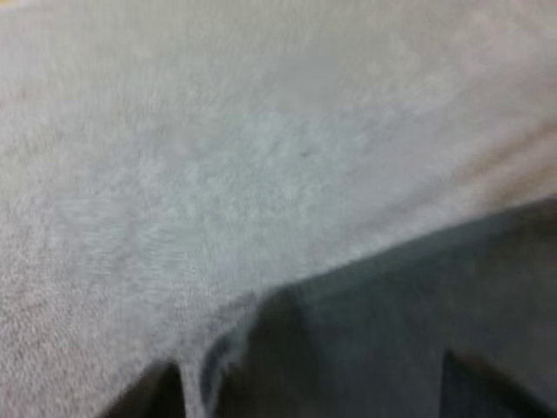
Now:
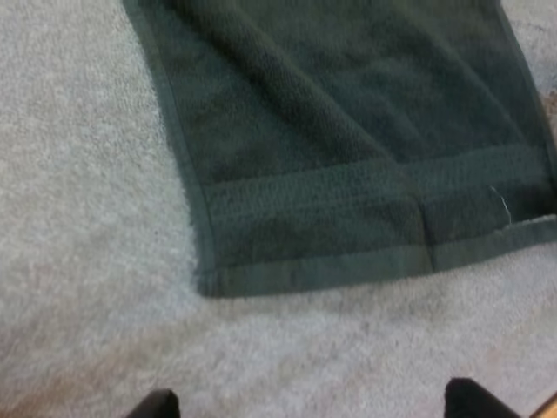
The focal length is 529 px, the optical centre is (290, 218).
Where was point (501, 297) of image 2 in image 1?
out of view
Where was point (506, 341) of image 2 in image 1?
out of view
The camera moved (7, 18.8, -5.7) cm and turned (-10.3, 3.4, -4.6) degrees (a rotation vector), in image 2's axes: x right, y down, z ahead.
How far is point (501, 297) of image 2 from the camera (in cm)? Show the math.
Same point in image 1: out of view, so can't triangulate
Depth by eye ≈ 30.0 cm
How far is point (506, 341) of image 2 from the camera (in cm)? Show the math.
Same point in image 1: out of view, so can't triangulate
Depth by eye ≈ 29.2 cm
